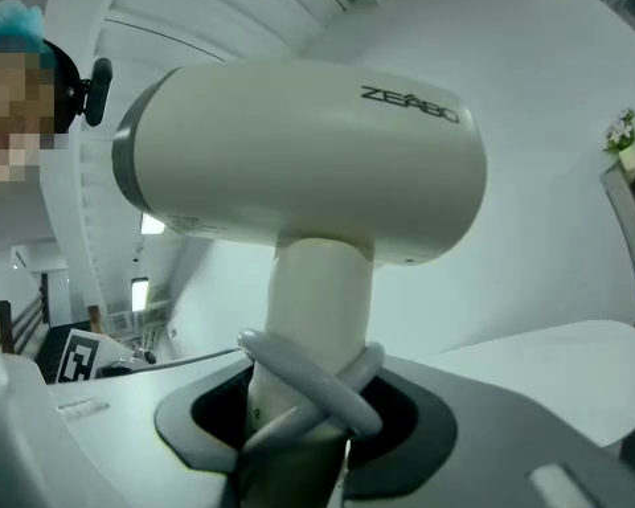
Out of the spot at (x=244, y=274) and the spot at (x=420, y=135), the one further from the camera is the spot at (x=244, y=274).
The estimated depth of the spot at (x=454, y=151) from the camera is 59 mm.
From where the picture was taken, the spot at (x=408, y=347) is about 799 mm away.
